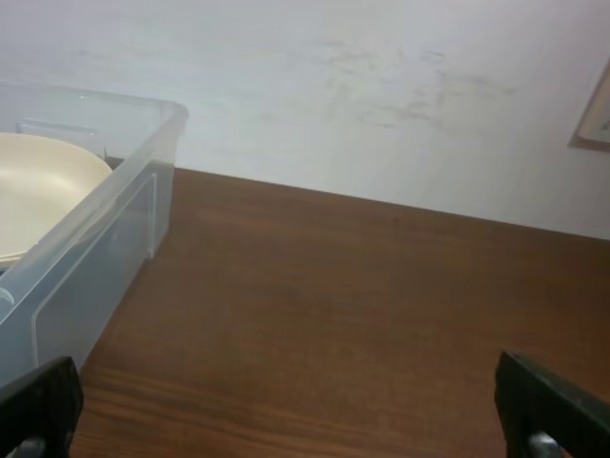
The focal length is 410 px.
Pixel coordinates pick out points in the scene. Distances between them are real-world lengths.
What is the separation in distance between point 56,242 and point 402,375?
0.881 feet

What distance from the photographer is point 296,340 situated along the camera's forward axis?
347mm

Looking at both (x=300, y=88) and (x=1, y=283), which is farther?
(x=300, y=88)

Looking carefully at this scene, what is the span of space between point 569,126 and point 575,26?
12.9 cm

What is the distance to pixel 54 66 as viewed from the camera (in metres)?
0.574

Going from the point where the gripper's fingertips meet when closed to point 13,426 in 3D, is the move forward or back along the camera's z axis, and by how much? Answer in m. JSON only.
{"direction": "back", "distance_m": 0.025}

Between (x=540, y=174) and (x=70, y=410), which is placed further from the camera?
(x=540, y=174)

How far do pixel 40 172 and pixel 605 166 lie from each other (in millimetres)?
734

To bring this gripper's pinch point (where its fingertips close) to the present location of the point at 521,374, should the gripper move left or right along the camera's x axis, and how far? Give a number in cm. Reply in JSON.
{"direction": "right", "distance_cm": 5.1}

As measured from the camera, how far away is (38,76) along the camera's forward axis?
0.580 metres

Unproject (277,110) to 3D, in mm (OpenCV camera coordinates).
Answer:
(-40, -172, 595)

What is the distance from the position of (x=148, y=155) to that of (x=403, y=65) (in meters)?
0.394

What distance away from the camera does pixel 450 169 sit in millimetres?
625

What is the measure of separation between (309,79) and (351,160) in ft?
0.436

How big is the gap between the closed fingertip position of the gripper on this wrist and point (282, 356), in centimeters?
24.4

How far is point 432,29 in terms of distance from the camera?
541 millimetres

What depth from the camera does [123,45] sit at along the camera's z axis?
559 millimetres

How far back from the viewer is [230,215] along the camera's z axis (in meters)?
0.520

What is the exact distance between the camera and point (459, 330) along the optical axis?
398 mm

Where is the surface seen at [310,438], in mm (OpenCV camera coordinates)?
(3, 138, 272)

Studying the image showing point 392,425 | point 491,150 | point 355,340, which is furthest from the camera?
point 491,150

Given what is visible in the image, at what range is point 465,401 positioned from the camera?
323 mm

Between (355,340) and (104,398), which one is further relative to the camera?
(355,340)

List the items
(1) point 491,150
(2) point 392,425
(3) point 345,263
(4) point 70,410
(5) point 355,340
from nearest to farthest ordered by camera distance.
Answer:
1. (4) point 70,410
2. (2) point 392,425
3. (5) point 355,340
4. (3) point 345,263
5. (1) point 491,150

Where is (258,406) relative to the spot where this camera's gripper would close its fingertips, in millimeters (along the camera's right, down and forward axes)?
(-26, 89, 191)

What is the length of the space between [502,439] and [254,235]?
30.7 cm

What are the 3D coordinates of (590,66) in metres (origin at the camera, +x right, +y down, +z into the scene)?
(0.368, -0.210, 0.554)
